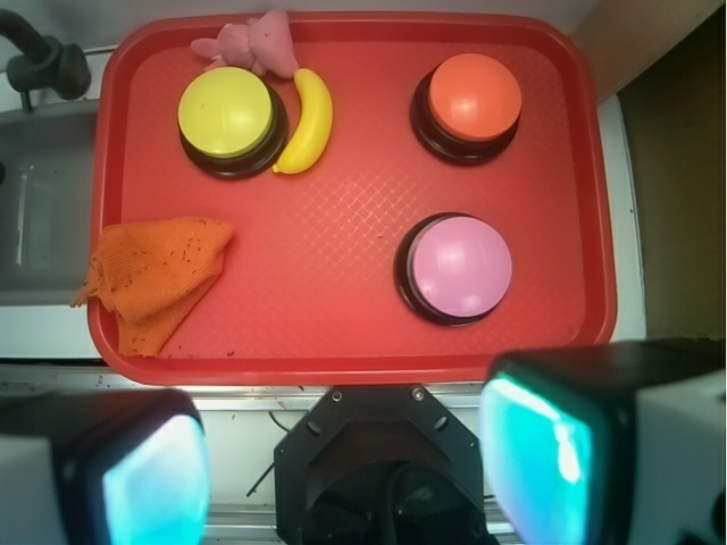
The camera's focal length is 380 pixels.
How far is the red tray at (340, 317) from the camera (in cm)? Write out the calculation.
Physical size ≈ 40.4 cm
Edges: (93, 198), (606, 198)
Apparent size = 606 - 93 = 513 px
Distance from the camera = focal length · physical size / apparent size = 380 · 40.4 / 513 = 29.9 cm
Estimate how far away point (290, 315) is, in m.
0.287
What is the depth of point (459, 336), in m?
0.289
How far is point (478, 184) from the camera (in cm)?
30.1
